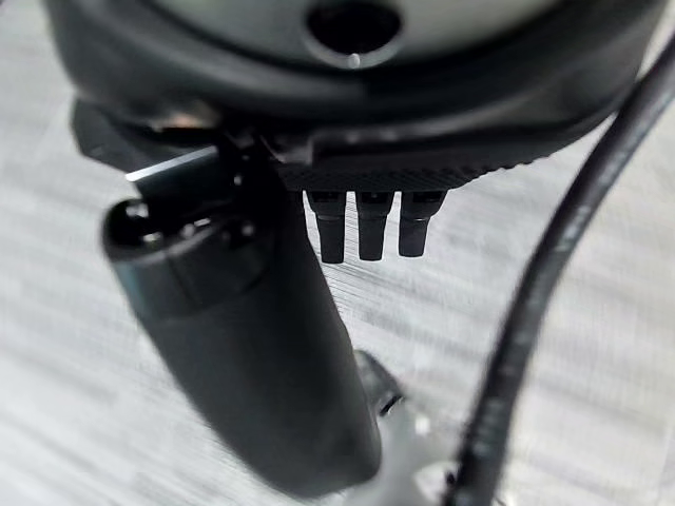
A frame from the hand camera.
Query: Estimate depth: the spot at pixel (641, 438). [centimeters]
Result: Roughly 49.0 centimeters.
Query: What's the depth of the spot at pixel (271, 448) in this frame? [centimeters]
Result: Roughly 6.8 centimeters.
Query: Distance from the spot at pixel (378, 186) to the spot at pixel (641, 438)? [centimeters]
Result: Roughly 68.4 centimeters.
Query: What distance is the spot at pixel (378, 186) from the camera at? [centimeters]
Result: Roughly 8.3 centimeters.
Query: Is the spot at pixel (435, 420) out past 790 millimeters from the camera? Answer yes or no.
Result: No.
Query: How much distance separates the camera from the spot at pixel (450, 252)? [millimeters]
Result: Roughly 563 millimeters.
